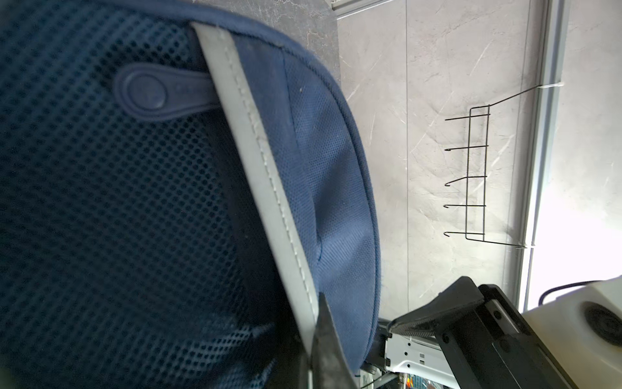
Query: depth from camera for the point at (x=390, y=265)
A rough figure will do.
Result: That's 79 cm.
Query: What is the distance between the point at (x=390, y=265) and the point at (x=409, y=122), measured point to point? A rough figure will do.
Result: Close to 47 cm.
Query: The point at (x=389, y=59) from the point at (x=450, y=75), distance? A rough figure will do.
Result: ~17 cm
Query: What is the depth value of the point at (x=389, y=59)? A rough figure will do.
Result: The depth is 64 cm.
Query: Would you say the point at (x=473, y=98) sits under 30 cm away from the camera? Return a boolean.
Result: False
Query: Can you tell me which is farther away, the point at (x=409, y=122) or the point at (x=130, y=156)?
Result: It would be the point at (x=409, y=122).
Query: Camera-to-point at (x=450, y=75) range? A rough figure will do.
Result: I'd say 58 cm.
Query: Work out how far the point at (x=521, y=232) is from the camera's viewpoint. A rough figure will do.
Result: The depth is 58 cm.
